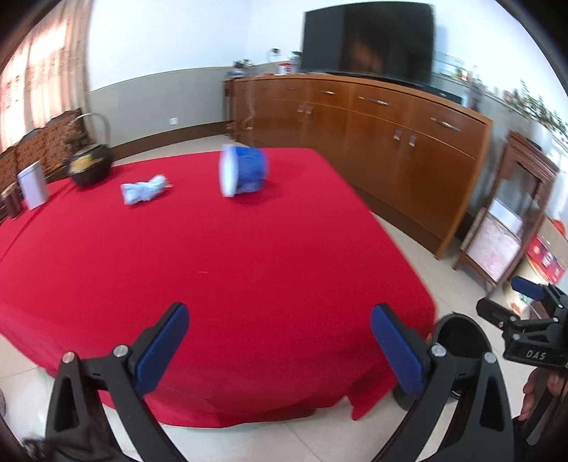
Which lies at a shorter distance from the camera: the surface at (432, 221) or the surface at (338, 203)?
The surface at (338, 203)
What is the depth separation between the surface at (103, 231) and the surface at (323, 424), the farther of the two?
0.153 metres
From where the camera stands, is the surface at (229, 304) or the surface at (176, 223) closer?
The surface at (229, 304)
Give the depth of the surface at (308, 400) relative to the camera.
0.303 metres
